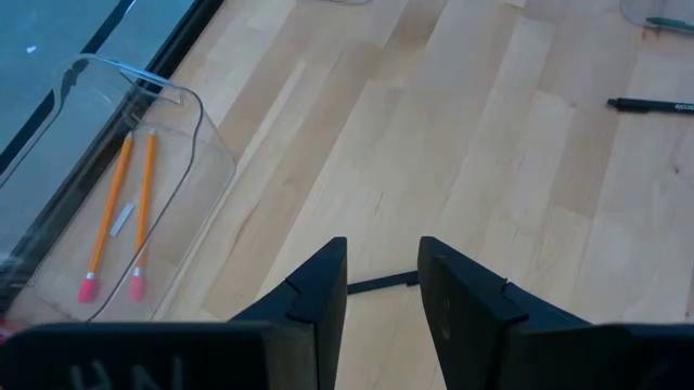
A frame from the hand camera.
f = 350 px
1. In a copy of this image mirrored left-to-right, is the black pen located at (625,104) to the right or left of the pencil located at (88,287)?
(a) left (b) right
(a)
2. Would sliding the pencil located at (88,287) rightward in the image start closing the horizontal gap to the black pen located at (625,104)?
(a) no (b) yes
(b)
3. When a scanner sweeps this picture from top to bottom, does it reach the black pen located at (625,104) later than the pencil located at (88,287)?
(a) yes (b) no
(b)
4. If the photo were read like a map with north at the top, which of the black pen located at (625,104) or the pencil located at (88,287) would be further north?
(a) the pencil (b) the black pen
(b)
